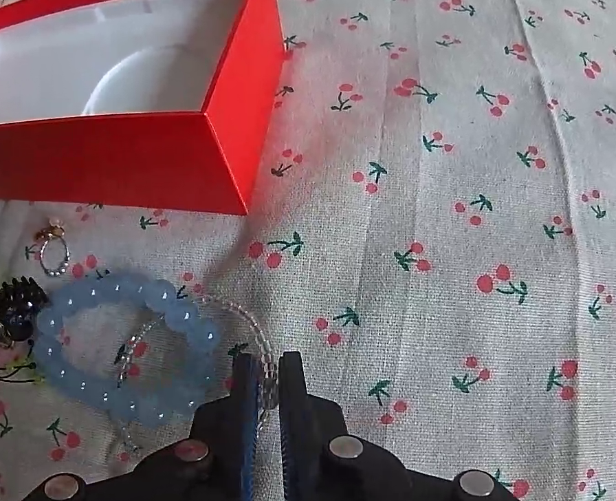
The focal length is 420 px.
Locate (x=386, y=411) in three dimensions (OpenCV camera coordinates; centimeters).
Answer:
(2.5, 5.0, 12.3)

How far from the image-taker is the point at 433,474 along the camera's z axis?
113 mm

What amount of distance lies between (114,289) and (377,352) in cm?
10.0

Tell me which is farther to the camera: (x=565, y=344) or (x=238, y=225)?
(x=238, y=225)

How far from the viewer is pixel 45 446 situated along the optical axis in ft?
0.401

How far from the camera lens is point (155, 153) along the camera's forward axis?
0.124 metres

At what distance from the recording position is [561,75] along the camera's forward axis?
166mm

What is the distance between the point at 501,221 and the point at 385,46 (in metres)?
0.099

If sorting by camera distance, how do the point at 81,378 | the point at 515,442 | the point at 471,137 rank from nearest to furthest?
the point at 515,442
the point at 81,378
the point at 471,137

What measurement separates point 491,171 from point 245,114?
0.094m

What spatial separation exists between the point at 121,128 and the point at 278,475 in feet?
0.377

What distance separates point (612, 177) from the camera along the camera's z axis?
144 millimetres

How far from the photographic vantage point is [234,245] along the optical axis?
0.500 feet

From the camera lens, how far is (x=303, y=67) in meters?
0.182

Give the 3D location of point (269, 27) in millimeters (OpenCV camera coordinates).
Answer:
(-14, -90, 154)

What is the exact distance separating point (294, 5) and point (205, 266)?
0.149 meters

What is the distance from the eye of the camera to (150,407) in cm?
12.9

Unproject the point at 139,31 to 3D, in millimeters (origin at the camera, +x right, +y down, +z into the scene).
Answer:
(-71, -96, 156)

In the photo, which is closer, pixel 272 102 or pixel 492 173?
pixel 492 173

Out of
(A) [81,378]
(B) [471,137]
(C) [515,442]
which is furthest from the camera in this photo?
(B) [471,137]

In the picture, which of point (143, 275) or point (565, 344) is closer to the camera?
point (565, 344)

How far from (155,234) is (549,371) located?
0.154 m

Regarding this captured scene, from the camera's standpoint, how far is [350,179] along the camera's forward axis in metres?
0.153
